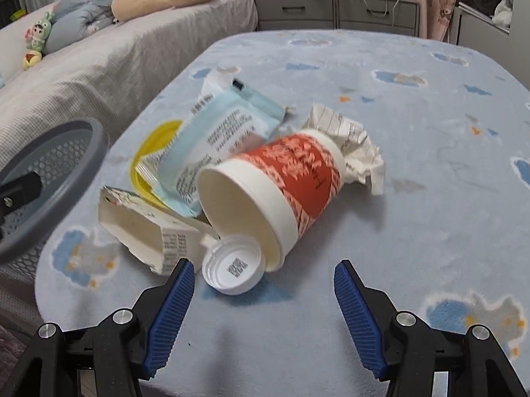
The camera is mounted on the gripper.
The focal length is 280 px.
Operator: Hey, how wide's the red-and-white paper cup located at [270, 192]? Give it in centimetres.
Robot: 5.9
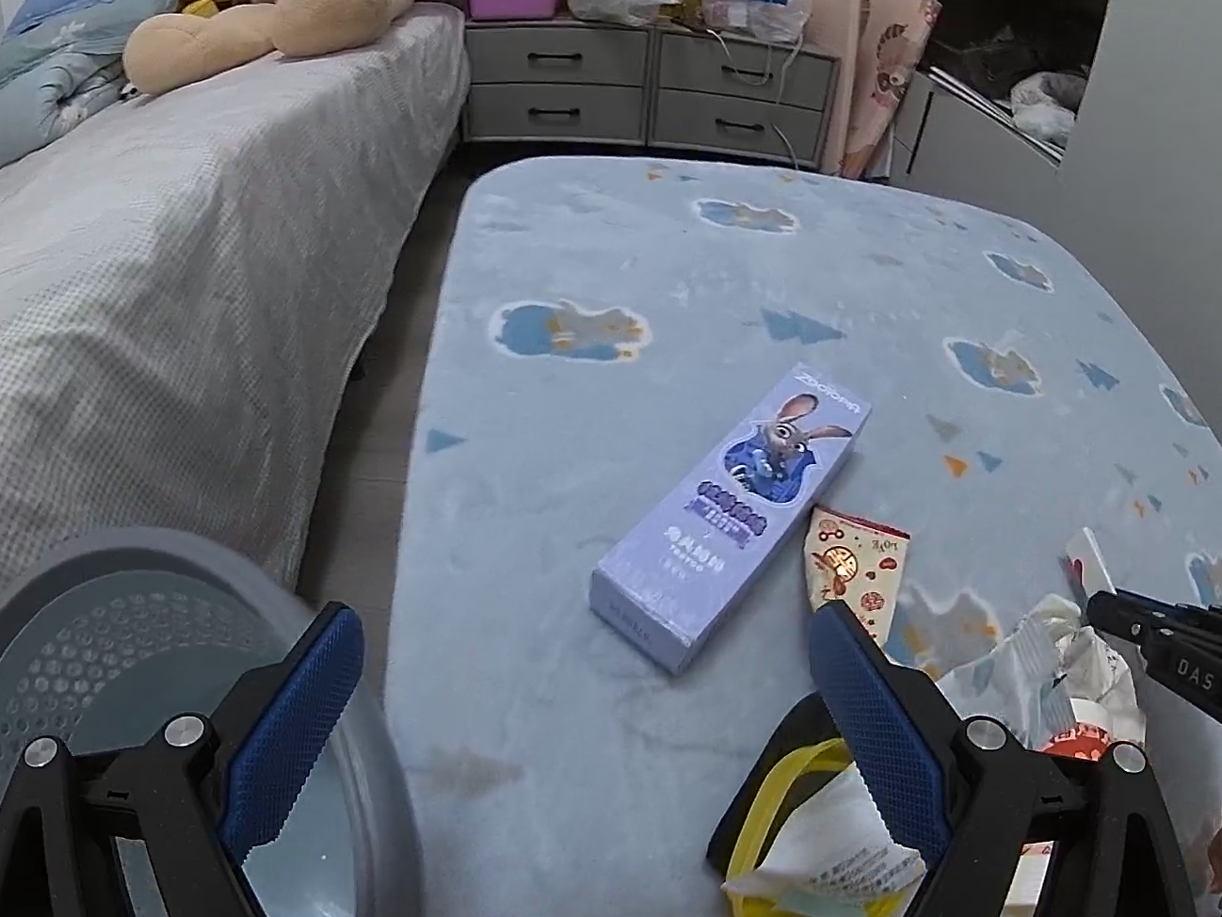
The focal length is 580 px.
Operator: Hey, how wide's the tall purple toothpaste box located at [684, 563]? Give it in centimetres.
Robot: 4.2
